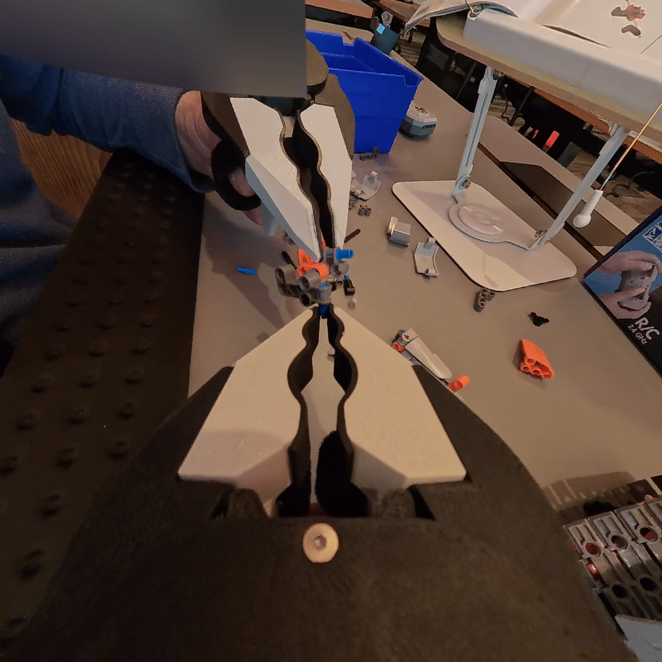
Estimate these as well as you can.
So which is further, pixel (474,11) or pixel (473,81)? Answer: pixel (473,81)
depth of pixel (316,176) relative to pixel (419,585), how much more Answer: about 12.6 cm
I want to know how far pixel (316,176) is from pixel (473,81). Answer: about 303.3 cm
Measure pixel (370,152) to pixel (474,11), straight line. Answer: about 20.6 cm
